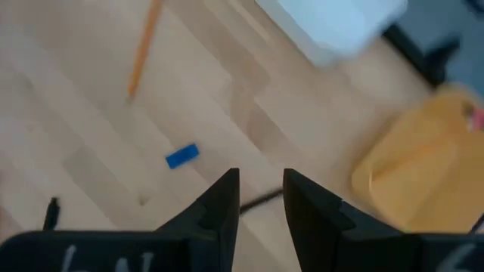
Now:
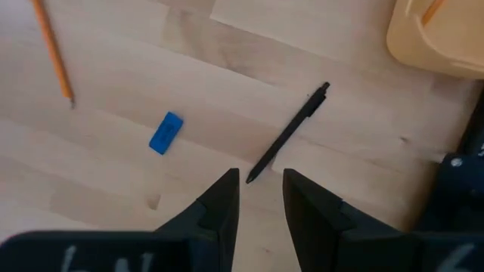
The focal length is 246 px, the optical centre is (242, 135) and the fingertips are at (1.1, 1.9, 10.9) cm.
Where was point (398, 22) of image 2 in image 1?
[361, 168]
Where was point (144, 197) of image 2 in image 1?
[138, 194]
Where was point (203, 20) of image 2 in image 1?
[248, 97]
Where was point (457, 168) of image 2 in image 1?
out of view
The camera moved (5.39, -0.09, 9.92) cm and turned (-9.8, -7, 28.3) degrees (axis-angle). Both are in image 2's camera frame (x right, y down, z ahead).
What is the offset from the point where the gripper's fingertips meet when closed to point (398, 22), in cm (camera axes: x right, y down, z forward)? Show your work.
Same point in image 1: (361, 168)
Lens distortion: small
With the camera's turn undone = (361, 168) rotated by (9.8, 7, -28.3) degrees = (392, 55)
Shift in y = 55 - 22 = 33 px
Pixels from centre = 55 - 135 = -80 px
Depth = (focal length × move down - pixels from centre × move ahead) / shift = (246 × (-0.09) - (-80) × 9.92) / 33 = (-22.14 - (-793.6)) / 33 = 771.46 / 33 = 23.4 cm
Right of the camera ≈ 15.1 cm
Down from the camera ≈ -10.9 cm
Offset = (right, down, depth) - fingertips = (15.1, -10.9, 23.4) - (1.1, 1.9, 10.9) = (14.0, -12.8, 12.5) cm
Between the fingers? no
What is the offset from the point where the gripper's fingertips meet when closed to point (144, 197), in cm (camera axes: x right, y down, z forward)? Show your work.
Same point in image 1: (138, 194)
Lens distortion: small
With the camera's turn undone = (138, 194) rotated by (9.8, 7, -28.3) degrees = (201, 183)
Shift in x = 201 - 144 = 57 px
Pixels from centre = 201 - 242 = -41 px
Depth = (focal length × move right - pixels from centre × move ahead) / shift = (246 × 5.39 - (-41) × 9.92) / 57 = (1325.94 - (-406.72)) / 57 = 1732.66 / 57 = 30.4 cm
Right of the camera = (x - centre x) × depth / focal length = (144 - 242) × 30.4 / 246 = -12.1 cm
Down from the camera = (y - centre y) × depth / focal length = (197 - 135) × 30.4 / 246 = 7.7 cm
Offset = (right, down, depth) - fingertips = (-12.1, 7.7, 30.4) - (1.1, 1.9, 10.9) = (-13.2, 5.8, 19.5) cm
Between the fingers? no
